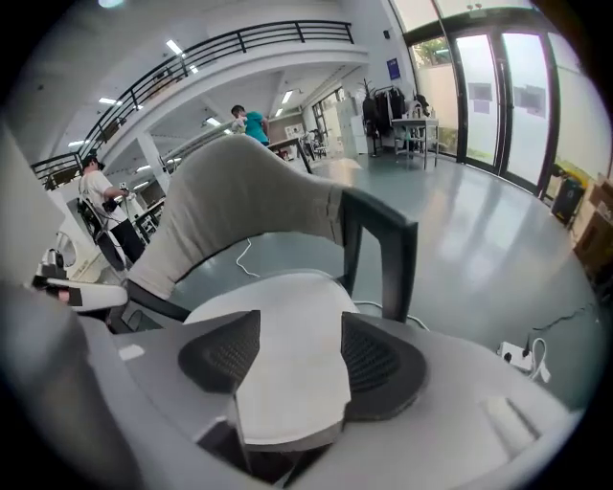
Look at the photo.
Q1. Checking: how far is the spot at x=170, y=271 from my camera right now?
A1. 0.9 feet.

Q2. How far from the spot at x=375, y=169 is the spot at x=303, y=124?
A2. 15.3 feet.

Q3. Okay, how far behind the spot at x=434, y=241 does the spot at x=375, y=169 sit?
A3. 4.5 feet.

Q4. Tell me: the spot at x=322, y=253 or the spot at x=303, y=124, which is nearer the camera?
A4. The spot at x=322, y=253.

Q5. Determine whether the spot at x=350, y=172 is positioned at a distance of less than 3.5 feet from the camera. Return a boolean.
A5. False

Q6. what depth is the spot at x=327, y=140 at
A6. 16.5 feet.

